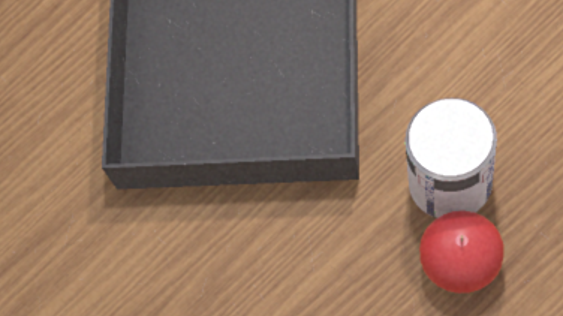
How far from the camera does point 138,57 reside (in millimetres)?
1257

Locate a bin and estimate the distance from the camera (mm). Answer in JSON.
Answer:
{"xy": [232, 47], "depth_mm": 1248}

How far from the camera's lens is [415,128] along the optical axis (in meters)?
1.079

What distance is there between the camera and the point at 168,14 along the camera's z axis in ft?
4.166

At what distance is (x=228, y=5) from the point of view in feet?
4.150

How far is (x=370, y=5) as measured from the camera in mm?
1249

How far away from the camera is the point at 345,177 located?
118.1cm

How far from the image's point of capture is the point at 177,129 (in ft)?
4.015

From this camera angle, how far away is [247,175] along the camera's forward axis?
3.863 feet

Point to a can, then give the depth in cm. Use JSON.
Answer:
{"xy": [451, 156], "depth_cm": 106.7}
